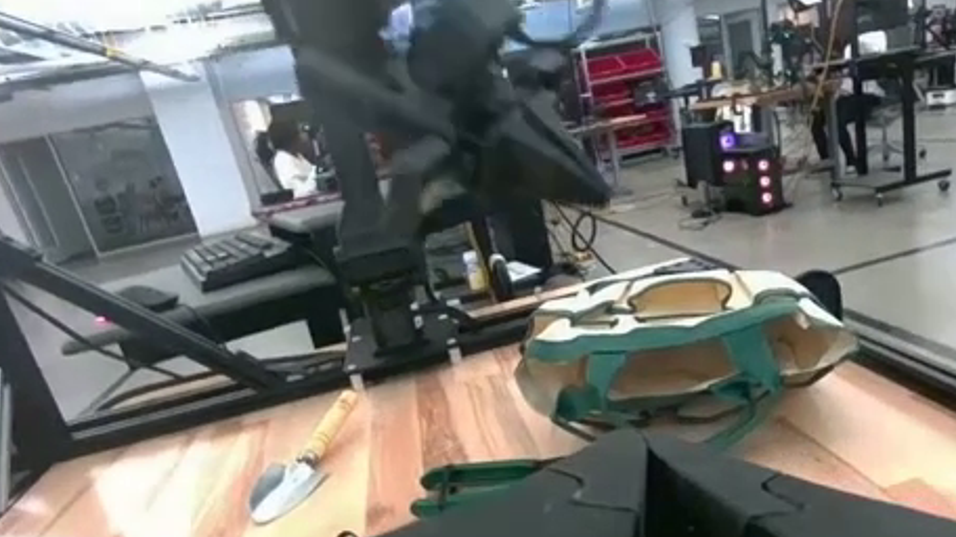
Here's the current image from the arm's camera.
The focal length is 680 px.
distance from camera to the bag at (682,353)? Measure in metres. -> 0.478m
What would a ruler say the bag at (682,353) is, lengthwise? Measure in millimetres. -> 230mm
